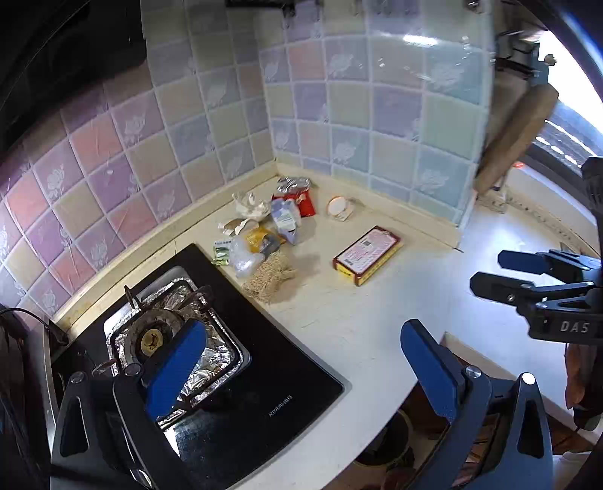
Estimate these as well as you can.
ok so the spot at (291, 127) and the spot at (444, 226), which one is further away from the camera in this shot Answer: The spot at (291, 127).
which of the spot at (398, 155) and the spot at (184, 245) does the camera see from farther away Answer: The spot at (184, 245).
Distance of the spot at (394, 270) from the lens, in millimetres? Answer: 369 mm.
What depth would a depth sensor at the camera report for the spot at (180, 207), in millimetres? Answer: 479 mm.
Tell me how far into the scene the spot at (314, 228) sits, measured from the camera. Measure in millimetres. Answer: 465 mm.
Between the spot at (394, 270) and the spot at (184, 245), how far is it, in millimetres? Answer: 433 mm.
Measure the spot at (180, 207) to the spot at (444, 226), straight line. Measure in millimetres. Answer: 560 mm.
